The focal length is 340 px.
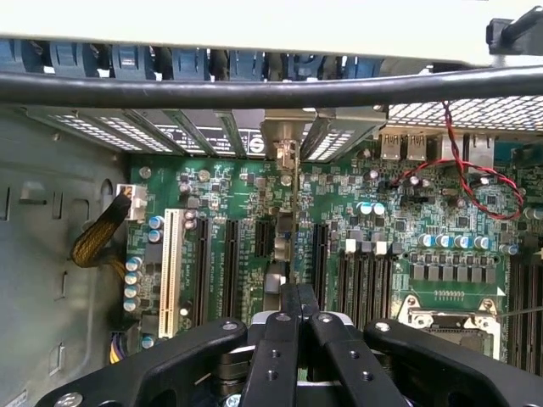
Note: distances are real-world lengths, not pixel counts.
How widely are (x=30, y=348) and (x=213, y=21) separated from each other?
165mm

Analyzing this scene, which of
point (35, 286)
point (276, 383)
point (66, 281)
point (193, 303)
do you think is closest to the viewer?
point (276, 383)

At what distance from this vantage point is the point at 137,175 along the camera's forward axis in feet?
0.777

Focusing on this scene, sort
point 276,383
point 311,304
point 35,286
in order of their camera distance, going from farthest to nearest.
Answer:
point 35,286, point 311,304, point 276,383

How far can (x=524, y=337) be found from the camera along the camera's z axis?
0.778 ft

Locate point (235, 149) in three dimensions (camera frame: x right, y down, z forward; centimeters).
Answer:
(-2.3, -3.7, 21.3)

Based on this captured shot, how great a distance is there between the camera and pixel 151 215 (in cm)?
23.6

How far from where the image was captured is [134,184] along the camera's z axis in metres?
0.235

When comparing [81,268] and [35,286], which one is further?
[81,268]

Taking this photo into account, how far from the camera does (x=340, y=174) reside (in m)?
0.239

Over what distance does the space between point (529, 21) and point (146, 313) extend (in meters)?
0.244

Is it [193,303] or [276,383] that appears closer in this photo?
[276,383]

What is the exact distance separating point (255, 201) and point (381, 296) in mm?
111

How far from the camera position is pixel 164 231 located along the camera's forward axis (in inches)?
8.77

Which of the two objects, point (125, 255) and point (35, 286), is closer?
point (35, 286)

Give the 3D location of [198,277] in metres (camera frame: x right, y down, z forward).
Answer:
(-0.050, 0.049, 0.230)

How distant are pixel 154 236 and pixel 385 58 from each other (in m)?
0.188

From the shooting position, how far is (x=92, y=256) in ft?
0.565

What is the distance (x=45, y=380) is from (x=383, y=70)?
21.0 centimetres

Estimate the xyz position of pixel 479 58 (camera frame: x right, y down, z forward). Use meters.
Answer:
(0.056, -0.040, 0.089)

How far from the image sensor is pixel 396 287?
0.775ft

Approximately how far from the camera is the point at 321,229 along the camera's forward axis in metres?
0.230

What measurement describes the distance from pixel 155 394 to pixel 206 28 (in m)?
0.094
